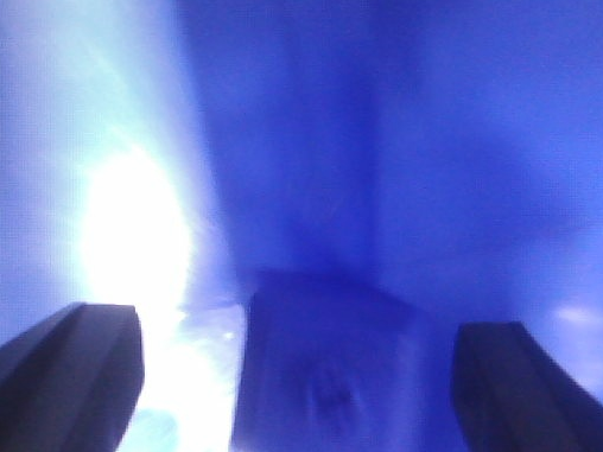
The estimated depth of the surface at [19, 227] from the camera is 22.3 centimetres.
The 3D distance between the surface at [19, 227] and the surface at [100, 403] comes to 15.2 centimetres.
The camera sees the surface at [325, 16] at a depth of 23.2 centimetres.
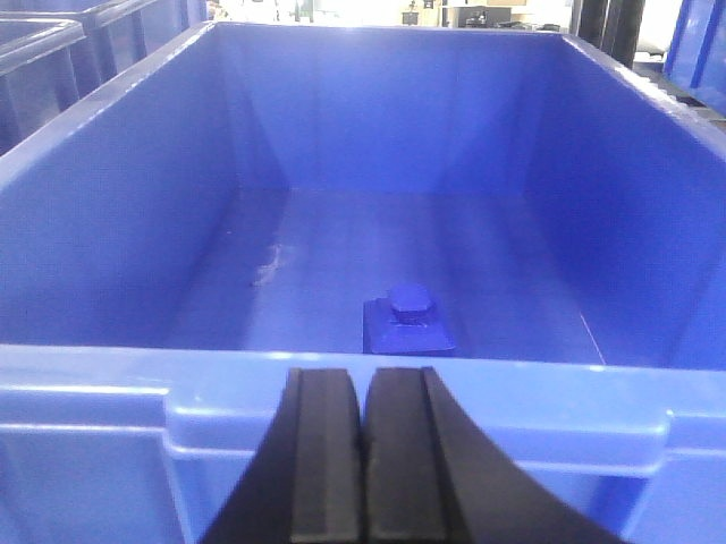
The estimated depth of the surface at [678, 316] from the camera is 31.2 centimetres.
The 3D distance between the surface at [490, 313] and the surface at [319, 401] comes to 35.3 centimetres.
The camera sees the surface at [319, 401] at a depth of 9.5 centimetres.
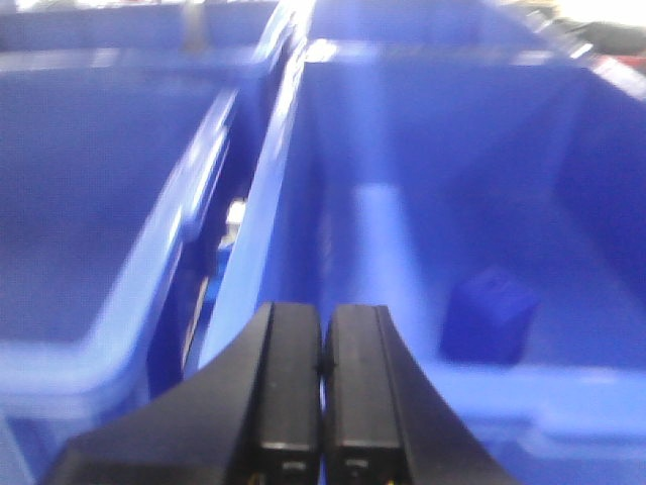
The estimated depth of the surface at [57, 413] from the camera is 18.8 centimetres.
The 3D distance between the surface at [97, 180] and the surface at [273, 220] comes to 31.6 centimetres.
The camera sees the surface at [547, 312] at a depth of 45.3 centimetres.
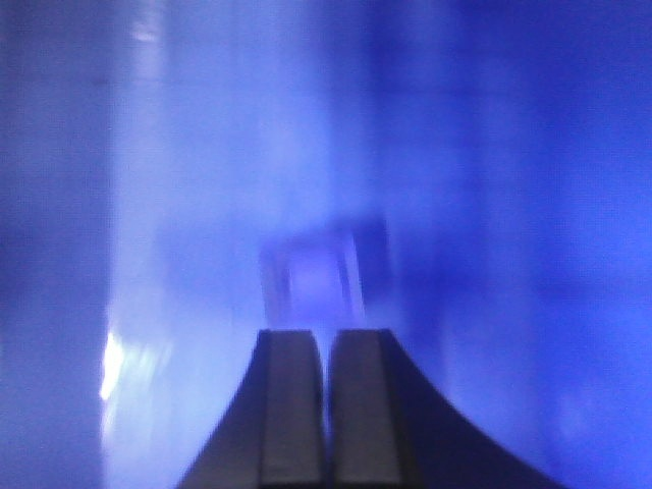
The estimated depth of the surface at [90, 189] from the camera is 29.2 centimetres.
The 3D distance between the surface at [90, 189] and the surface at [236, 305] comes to 10.7 centimetres.
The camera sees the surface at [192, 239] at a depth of 29.4 centimetres.
